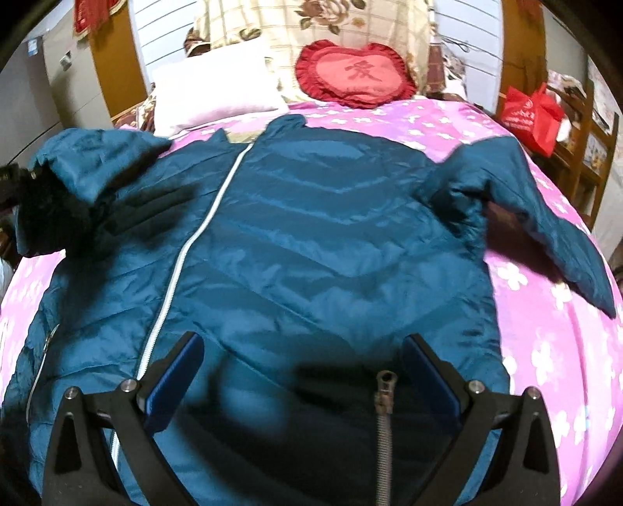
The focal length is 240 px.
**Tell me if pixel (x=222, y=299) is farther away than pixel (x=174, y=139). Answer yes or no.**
No

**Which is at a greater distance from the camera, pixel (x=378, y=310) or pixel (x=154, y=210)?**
pixel (x=154, y=210)

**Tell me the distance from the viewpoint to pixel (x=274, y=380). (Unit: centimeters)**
12.6

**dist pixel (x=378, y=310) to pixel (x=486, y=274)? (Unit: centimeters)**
10.4

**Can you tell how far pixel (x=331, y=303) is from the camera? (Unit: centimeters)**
15.3

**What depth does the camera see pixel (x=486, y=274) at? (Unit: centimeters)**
15.3

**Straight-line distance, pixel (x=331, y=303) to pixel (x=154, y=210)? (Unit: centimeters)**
26.6

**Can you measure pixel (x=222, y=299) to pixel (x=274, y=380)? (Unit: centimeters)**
7.0

